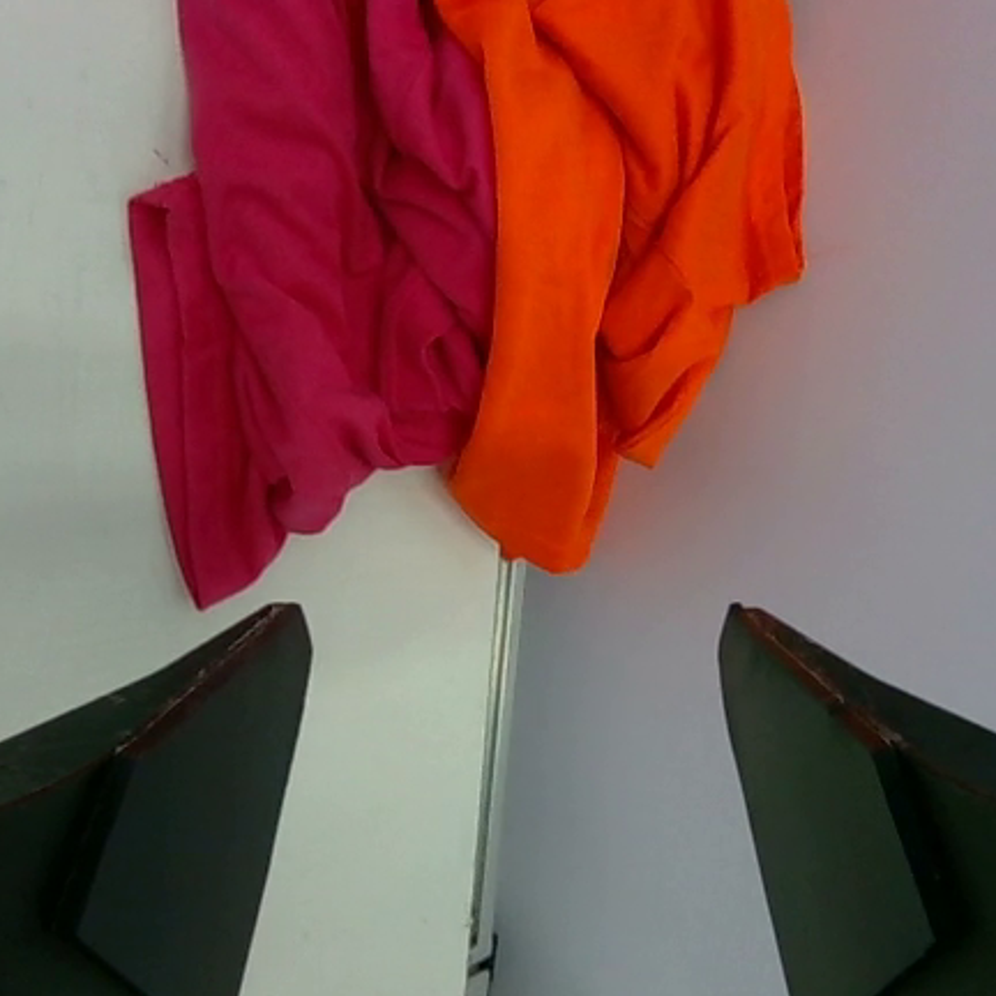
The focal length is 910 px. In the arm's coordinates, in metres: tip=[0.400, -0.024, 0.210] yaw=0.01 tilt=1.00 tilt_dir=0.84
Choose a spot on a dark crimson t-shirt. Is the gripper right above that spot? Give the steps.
Dark crimson t-shirt: at (321, 296)
Going straight down, the gripper lands at: (49, 482)
Error right in the image ≈ 0.092 m
Error up in the image ≈ 0.060 m
Image right, in the arm's axes = (cos(yaw), sin(yaw)) = (cos(0.01), sin(0.01)) = (1.000, 0.010)
Image up, in the arm's axes = (-sin(yaw), cos(yaw)) = (-0.010, 1.000)
Move = error right · image right + error up · image up = 0.092 · (1.000, 0.010) + 0.060 · (-0.010, 1.000) = (0.091, 0.061) m
New position = tip + move = (0.400, -0.024) + (0.091, 0.061) = (0.491, 0.037) m
Length of the move = √(0.091² + 0.061²) = 0.110 m
Lined up (within 0.02 m)? 0.110 ≥ 0.02, so no
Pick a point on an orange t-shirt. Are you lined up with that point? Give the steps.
Orange t-shirt: at (621, 227)
Going straight down, the gripper lands at: (49, 482)
Error right in the image ≈ 0.208 m
Error up in the image ≈ 0.089 m
Image right, in the arm's axes = (cos(yaw), sin(yaw)) = (cos(0.01), sin(0.01)) = (1.000, 0.010)
Image up, in the arm's axes = (-sin(yaw), cos(yaw)) = (-0.010, 1.000)
Move = error right · image right + error up · image up = 0.208 · (1.000, 0.010) + 0.089 · (-0.010, 1.000) = (0.207, 0.091) m
New position = tip + move = (0.400, -0.024) + (0.207, 0.091) = (0.607, 0.067) m
Length of the move = √(0.207² + 0.091²) = 0.226 m
Lined up (within 0.02 m)? 0.226 ≥ 0.02, so no
